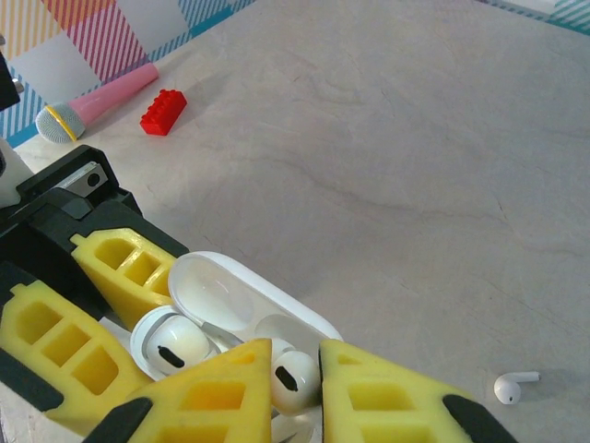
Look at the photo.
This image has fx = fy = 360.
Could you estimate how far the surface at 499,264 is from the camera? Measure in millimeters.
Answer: 292 millimeters
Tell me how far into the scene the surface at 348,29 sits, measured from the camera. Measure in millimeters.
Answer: 508 millimeters
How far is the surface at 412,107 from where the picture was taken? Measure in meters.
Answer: 0.404 meters
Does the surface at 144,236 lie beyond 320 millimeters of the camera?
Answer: no
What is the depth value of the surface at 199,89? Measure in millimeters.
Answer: 501 millimeters
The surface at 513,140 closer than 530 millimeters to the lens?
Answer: yes
